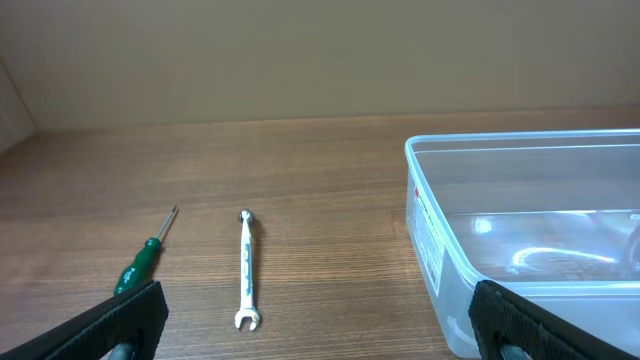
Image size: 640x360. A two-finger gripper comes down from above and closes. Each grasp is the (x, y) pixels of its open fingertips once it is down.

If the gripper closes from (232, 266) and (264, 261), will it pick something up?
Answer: Yes

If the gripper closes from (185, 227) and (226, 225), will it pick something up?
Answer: No

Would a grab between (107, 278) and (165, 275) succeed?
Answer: Yes

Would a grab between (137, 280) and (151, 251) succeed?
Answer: No

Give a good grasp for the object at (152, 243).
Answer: [[126, 264], [163, 265]]

